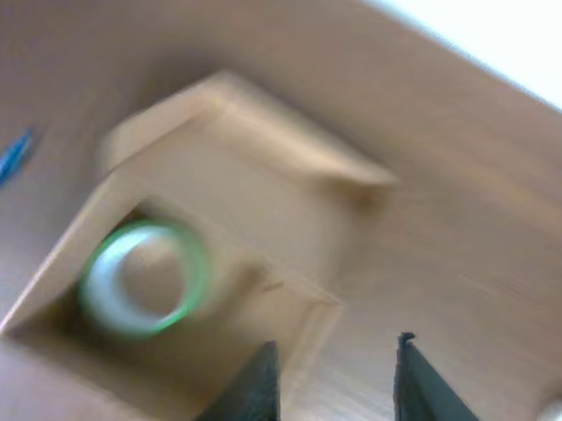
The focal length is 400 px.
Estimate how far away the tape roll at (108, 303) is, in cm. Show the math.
True size ~ 11.7 cm
Edges: (100, 323), (191, 233)
Size in pixels = sqrt((191 - 100)**2 + (323 - 233)**2) = 128 px
Distance from the camera = focal length * true size / size in pixels = 400 * 11.7 / 128 = 36.6 cm
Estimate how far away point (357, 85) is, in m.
0.442
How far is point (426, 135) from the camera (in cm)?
44.7
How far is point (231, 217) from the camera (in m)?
0.359
